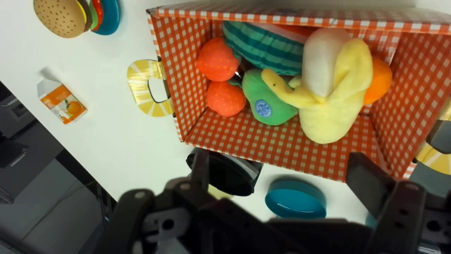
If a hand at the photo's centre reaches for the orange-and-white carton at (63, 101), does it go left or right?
left
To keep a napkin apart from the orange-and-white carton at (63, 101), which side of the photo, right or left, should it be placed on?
right
